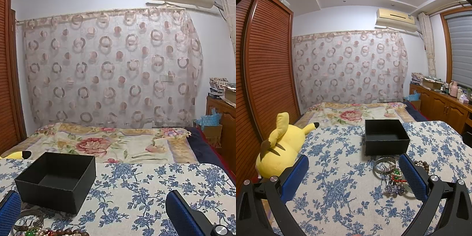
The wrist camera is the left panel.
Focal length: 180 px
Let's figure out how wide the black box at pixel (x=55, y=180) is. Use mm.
Approx. 147 mm
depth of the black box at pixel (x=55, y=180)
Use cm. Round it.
Approx. 41 cm
